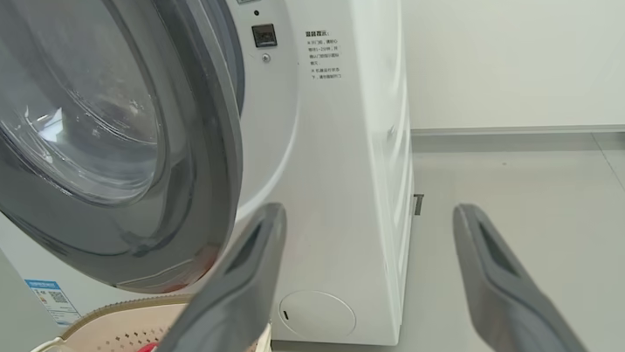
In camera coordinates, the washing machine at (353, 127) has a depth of 41.5 cm.
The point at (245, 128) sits 46.6 cm from the camera.
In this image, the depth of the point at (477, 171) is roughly 99.2 cm.
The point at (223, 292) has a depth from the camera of 7.9 cm.
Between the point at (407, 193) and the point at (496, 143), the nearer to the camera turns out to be the point at (407, 193).
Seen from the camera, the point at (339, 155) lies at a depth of 43.6 cm.
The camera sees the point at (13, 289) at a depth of 90.1 cm.
